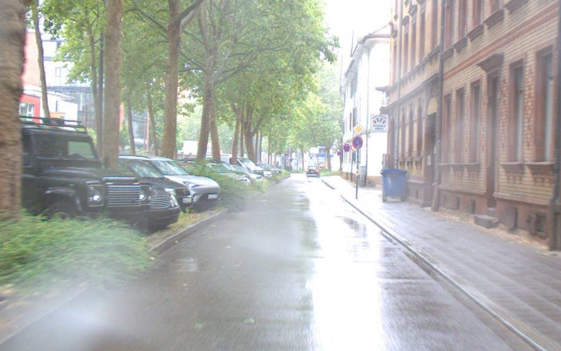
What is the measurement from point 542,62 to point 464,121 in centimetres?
846

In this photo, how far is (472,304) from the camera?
9.73m

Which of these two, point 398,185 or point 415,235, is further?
point 398,185

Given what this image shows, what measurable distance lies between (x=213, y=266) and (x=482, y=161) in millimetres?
10360

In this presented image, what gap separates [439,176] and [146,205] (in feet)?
48.0

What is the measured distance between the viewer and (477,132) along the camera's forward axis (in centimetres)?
2247

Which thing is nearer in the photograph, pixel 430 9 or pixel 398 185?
pixel 430 9

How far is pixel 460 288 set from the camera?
35.4 feet

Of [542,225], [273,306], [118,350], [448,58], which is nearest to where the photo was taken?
[118,350]

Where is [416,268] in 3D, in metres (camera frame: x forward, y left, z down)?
(13.00, -2.11, 1.38)

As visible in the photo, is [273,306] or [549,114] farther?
[549,114]

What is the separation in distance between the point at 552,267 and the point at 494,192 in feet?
27.6

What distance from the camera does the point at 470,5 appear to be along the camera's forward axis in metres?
23.2

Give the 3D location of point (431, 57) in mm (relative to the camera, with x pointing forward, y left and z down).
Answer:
(29318, -5299, -3959)

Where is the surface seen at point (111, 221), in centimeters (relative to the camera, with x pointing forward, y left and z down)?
(1217, 241, 62)

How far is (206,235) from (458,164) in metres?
9.37

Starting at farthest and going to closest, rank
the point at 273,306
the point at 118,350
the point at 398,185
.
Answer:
the point at 398,185
the point at 273,306
the point at 118,350

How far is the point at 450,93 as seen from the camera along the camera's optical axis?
2606 centimetres

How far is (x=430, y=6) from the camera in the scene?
2999cm

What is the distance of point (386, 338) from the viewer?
7.82 m

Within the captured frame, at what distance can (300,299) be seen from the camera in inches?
391

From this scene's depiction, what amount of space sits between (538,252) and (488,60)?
682cm

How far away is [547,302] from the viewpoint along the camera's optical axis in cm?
947
